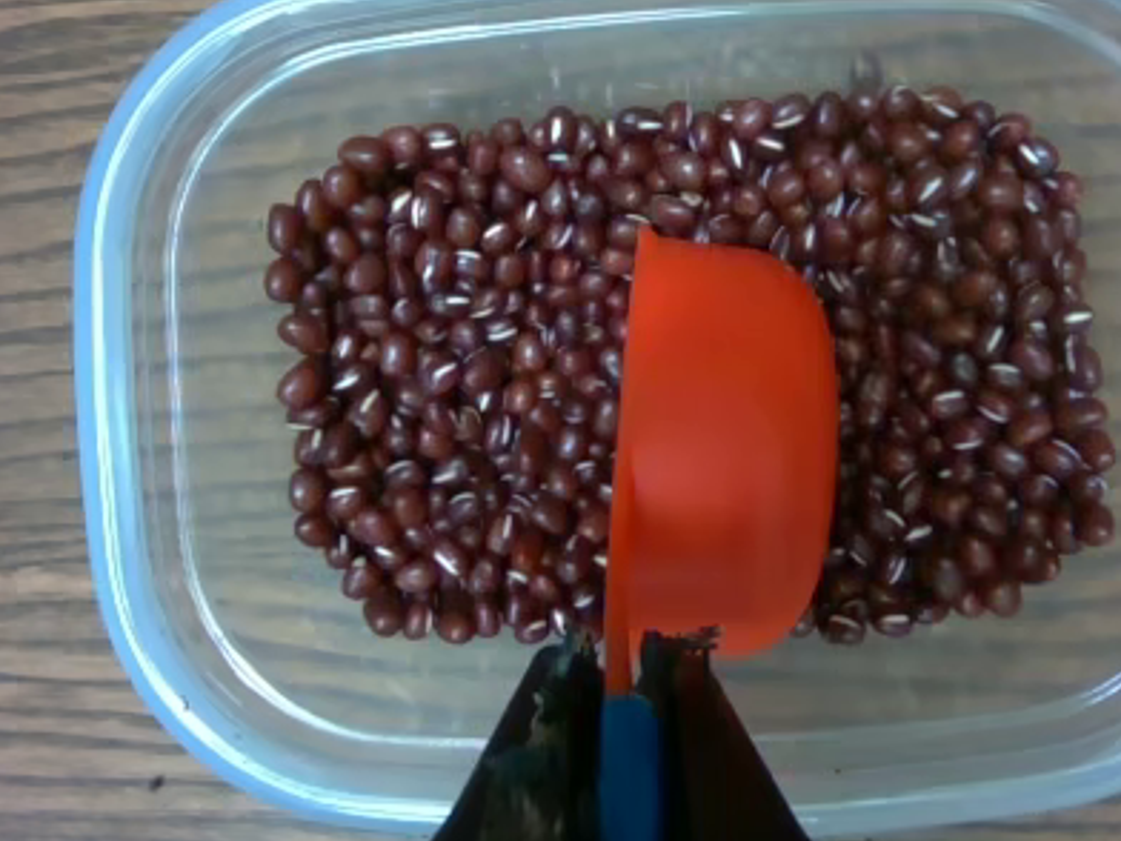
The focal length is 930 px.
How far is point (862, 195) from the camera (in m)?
0.156
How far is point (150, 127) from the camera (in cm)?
12.0
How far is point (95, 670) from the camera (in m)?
0.198
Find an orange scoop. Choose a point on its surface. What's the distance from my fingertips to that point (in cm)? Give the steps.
Where the fingertips would meet: at (648, 700), depth ≈ 9.5 cm
Orange scoop: at (724, 473), depth ≈ 11.2 cm
Forward = object depth − fingertip depth = 11.2 − 9.5 = 1.7 cm
Right of the fingertips ≈ 0.9 cm
Down from the fingertips ≈ -2.1 cm
Straight-line distance = √(forward² + right² + down²) = √(1.7² + 0.9² + (-2.1)²) = 2.8 cm
